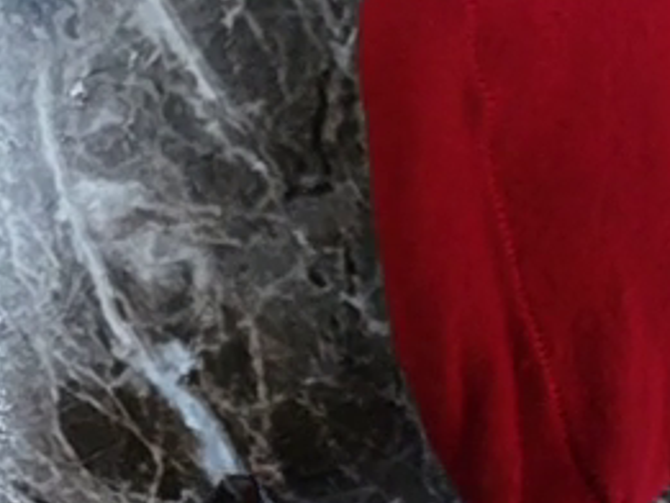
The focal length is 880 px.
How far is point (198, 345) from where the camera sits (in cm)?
10.5

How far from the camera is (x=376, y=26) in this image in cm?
9.6

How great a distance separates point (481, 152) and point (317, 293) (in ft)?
0.086

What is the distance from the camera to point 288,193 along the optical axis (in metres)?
0.103

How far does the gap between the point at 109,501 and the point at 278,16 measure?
64 mm

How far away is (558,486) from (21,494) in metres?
0.067

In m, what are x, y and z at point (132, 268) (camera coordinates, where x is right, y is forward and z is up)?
(-0.024, 0.102, -0.002)

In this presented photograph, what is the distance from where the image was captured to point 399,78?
0.314 feet

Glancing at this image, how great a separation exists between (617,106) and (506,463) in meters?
0.044

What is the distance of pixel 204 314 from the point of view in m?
0.105

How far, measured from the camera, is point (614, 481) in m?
0.102

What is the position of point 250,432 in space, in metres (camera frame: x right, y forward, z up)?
(-0.011, 0.109, -0.023)

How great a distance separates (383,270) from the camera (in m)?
0.098

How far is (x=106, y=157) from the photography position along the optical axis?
9.8 centimetres

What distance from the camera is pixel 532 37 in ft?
0.320

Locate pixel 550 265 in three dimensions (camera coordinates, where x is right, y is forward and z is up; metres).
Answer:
(0.025, 0.101, -0.002)

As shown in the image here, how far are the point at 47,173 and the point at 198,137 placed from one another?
0.018m
